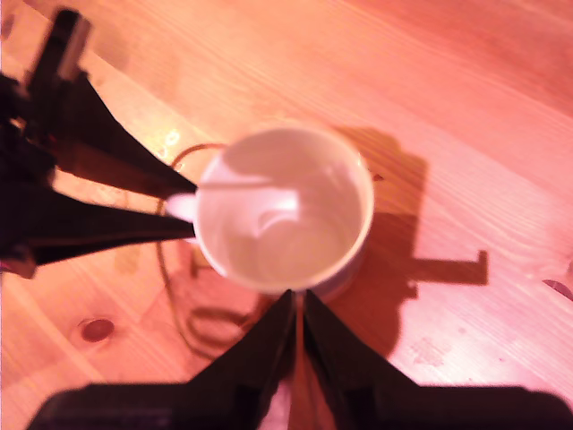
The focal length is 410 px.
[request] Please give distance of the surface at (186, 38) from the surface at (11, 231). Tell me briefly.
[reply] Estimated: 233 millimeters.
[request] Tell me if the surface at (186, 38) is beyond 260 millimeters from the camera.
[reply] yes
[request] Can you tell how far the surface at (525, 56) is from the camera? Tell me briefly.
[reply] Estimated at 264 millimeters.
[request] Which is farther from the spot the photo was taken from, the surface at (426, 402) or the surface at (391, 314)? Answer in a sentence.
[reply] That would be the surface at (391, 314).
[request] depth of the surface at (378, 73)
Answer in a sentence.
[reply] I'd estimate 286 millimeters.
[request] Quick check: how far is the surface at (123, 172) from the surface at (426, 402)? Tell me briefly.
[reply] About 180 millimeters, straight-line.
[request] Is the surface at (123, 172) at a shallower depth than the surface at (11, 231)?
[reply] no
